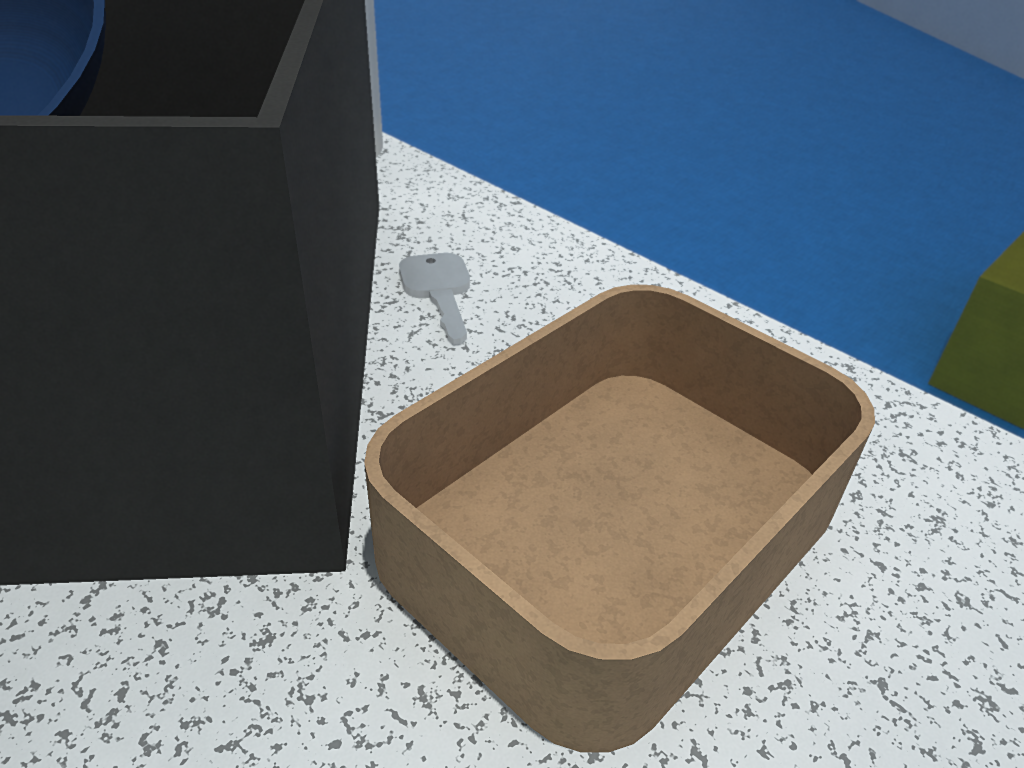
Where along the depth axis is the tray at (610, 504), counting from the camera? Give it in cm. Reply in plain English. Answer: 23.0cm or so.
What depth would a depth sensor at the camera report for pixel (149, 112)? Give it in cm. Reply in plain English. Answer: 32.5cm.
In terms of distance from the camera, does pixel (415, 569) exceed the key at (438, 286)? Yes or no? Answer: no
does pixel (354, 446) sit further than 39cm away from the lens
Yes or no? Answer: no
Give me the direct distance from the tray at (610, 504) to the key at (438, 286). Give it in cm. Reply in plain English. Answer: Roughly 12.2cm in a straight line.
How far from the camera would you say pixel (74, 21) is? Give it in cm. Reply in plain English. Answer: Approximately 24.1cm.
